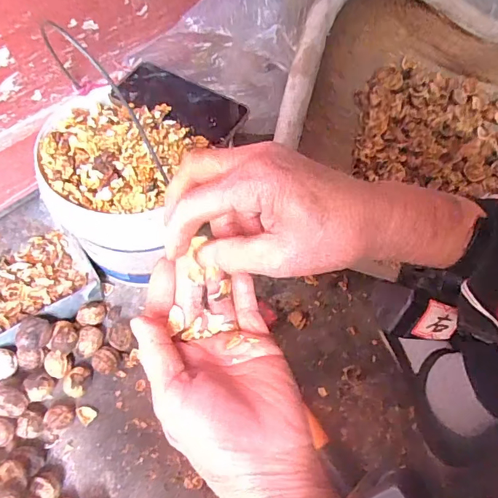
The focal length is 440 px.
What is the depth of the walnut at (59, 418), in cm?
48.5
